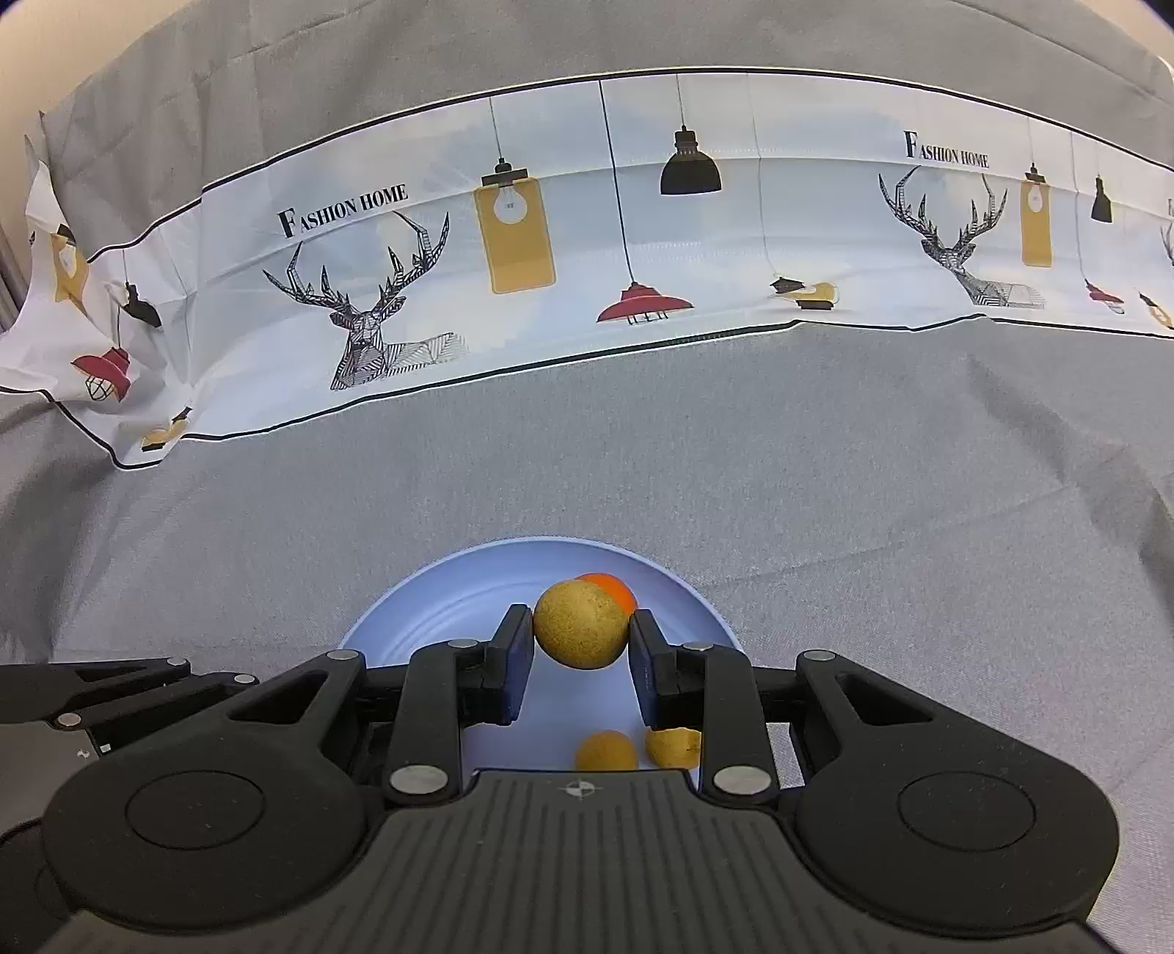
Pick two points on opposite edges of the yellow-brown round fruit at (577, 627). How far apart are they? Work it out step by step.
Physical size ≈ 2.2 cm
Endpoints: (550, 655), (610, 596)
Size in pixels = √((610 − 550)² + (655 − 596)²) = 84 px
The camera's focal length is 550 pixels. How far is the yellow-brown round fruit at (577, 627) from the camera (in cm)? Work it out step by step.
Distance = focal length × physical size ÷ size in pixels = 550 × 2.2 ÷ 84 = 14.4 cm
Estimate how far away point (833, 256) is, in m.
0.481
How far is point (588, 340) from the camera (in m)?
0.433
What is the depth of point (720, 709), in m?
0.076
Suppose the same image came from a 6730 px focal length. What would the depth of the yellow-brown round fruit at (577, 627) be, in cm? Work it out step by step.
Distance = focal length × physical size ÷ size in pixels = 6730 × 2.2 ÷ 84 = 176.3 cm
